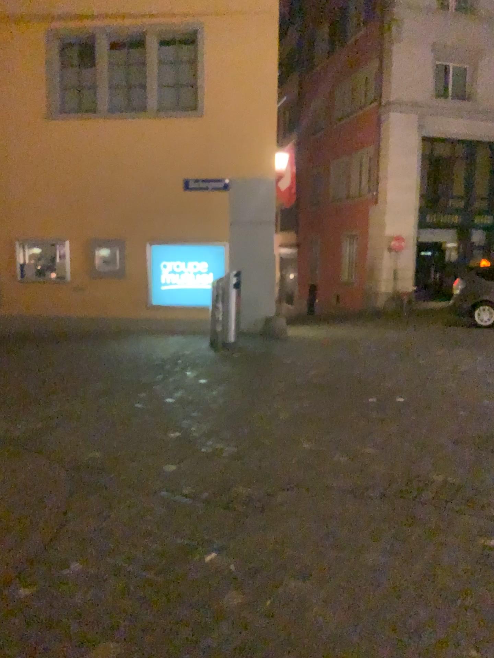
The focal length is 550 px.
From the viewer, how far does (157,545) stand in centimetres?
284

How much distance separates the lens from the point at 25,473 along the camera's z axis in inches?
149

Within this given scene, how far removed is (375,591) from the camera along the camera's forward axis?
2.42 meters

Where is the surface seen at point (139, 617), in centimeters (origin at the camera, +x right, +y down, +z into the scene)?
(-44, 121, 228)

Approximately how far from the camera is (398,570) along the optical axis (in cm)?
257

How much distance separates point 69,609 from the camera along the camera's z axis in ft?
7.68

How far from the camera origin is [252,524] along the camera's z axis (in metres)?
3.05

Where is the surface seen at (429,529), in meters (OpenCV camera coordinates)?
(0.98, 1.11, 2.95)

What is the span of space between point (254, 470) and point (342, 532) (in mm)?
981

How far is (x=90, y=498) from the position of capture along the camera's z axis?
11.1 feet

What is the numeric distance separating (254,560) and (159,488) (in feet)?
3.36

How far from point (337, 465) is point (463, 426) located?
1.41m

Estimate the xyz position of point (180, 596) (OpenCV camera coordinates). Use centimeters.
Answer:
(-29, 119, 240)

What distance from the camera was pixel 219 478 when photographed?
3678 mm

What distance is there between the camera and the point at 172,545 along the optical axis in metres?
2.83
